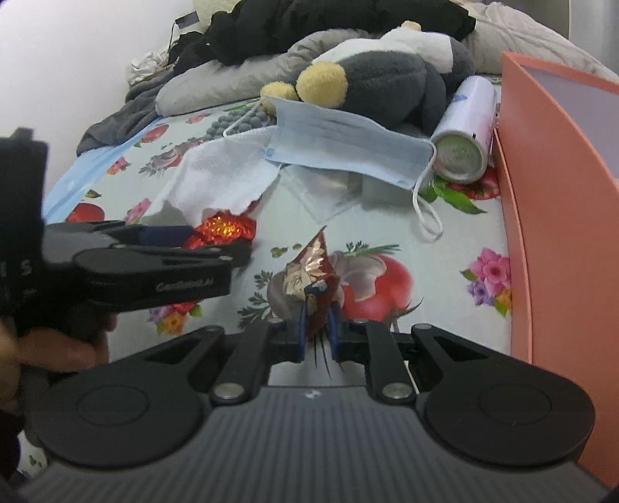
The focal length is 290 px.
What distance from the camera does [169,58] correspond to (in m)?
1.375

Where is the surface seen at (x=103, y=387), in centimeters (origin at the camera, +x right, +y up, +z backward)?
(-4.9, -3.5, -4.7)

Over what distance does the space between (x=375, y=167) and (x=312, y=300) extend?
14.8 cm

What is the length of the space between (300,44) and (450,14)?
291 millimetres

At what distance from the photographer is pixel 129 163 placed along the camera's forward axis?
0.430 m

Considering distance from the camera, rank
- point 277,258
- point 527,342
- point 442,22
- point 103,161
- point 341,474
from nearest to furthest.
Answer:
1. point 341,474
2. point 527,342
3. point 277,258
4. point 442,22
5. point 103,161

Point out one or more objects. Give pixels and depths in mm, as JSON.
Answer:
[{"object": "white spray can", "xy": [464, 136], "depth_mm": 215}, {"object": "dark red snack wrapper", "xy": [313, 275], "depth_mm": 147}]

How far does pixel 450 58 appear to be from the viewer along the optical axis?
299mm

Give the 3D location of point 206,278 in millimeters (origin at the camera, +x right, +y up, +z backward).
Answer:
(-58, -21, -147)

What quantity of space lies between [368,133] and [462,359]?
20.5 cm

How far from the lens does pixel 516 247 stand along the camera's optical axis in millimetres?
165

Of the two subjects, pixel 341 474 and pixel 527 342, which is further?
pixel 527 342

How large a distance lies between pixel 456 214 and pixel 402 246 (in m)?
0.062

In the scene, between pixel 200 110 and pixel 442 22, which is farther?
pixel 200 110

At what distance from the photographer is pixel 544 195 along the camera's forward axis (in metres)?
0.122

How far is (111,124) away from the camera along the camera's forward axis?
60.7 cm

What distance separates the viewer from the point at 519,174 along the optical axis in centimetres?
17.2

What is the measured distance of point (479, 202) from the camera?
0.230 metres
